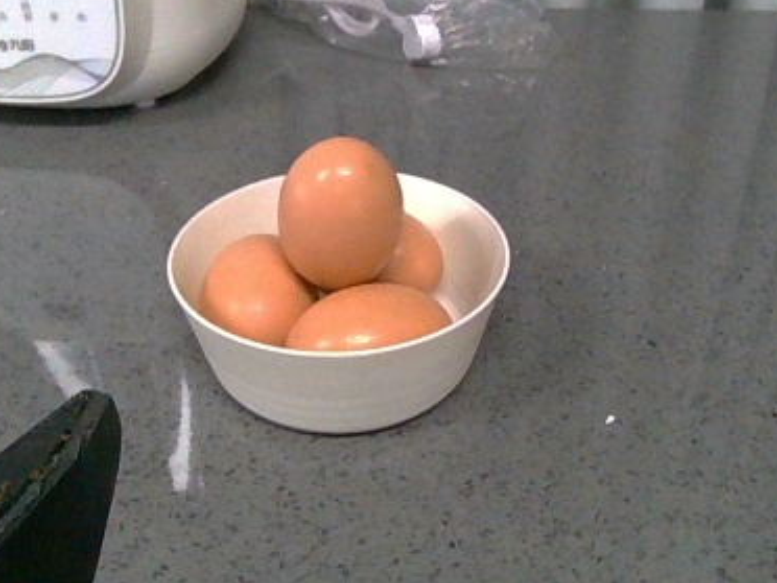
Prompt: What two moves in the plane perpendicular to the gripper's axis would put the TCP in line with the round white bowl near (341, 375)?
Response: Left 1.8 cm, then down 9.3 cm

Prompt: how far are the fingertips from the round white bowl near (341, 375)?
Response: About 15.1 cm

